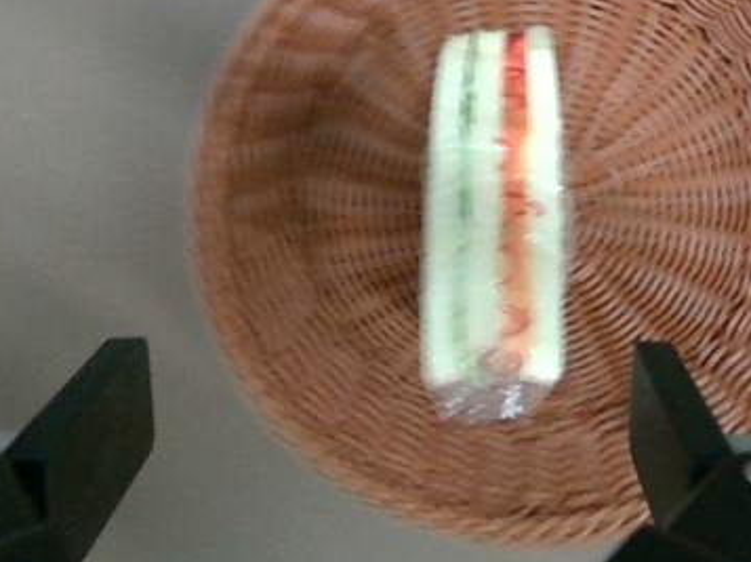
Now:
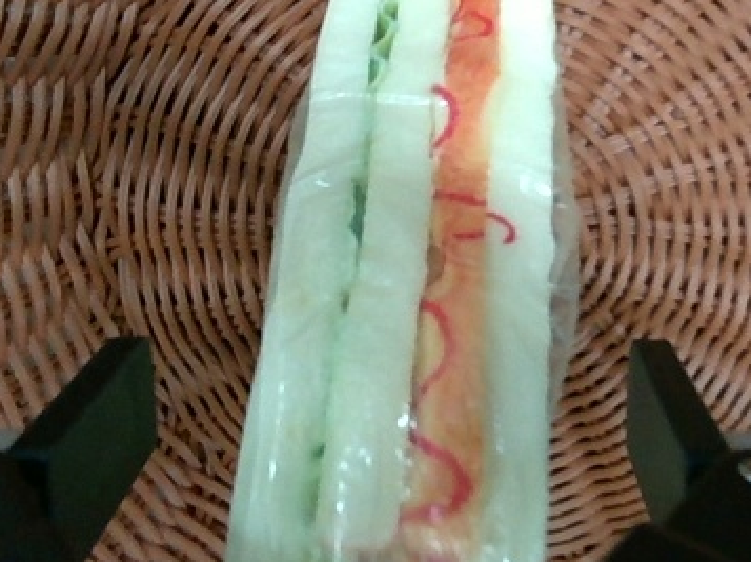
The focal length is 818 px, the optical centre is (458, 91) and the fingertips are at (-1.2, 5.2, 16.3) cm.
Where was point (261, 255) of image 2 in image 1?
[395, 231]
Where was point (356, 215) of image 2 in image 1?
[462, 207]
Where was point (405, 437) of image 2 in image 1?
[496, 306]
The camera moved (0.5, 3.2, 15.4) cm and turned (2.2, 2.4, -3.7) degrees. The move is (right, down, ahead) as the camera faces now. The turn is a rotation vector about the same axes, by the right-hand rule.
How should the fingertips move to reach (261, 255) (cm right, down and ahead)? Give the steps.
Match in image 1: (395, 231)
Lens distortion: small
Corrected for the turn = (395, 231) rotated by (-2.2, -2.4, 3.7) degrees = (350, 259)
Shift in x = 350 - 261 = 89 px
Pixels from centre = 350 - 458 = -108 px
Depth = (focal length * move right - pixels from centre * move ahead) / shift = (818 * 0.5 - (-108) * 15.4) / 89 = (409 - (-1663.2)) / 89 = 2072.2 / 89 = 23.3 cm
Right of the camera = (x - centre x) * depth / focal length = (261 - 458) * 23.3 / 818 = -5.6 cm
Down from the camera = (y - centre y) * depth / focal length = (255 - 91) * 23.3 / 818 = 4.7 cm
From the fingertips = (right, down, depth) - fingertips = (-5.6, 4.7, 23.3) - (-1.2, 5.2, 16.3) = (-4.4, -0.5, 7.0) cm
If I closed now, would that point be between the fingertips? no
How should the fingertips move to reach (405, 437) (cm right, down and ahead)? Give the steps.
Match in image 1: (496, 306)
Lens distortion: small
Corrected for the turn = (496, 306) rotated by (-2.2, -2.4, 3.7) degrees = (447, 341)
Shift in y = 341 - 437 = -96 px
Pixels from centre = 341 - 91 = 250 px
Depth = (focal length * move down - pixels from centre * move ahead) / shift = (818 * 3.2 - 250 * 15.4) / (-96) = (2617.6 - 3850) / (-96) = -1232.4 / (-96) = 12.8 cm
Right of the camera = (x - centre x) * depth / focal length = (405 - 458) * 12.8 / 818 = -0.8 cm
Down from the camera = (y - centre y) * depth / focal length = (437 - 91) * 12.8 / 818 = 5.4 cm
From the fingertips = (right, down, depth) - fingertips = (-0.8, 5.4, 12.8) - (-1.2, 5.2, 16.3) = (0.4, 0.2, -3.5) cm
If I closed now, would that point be between the fingertips? maybe
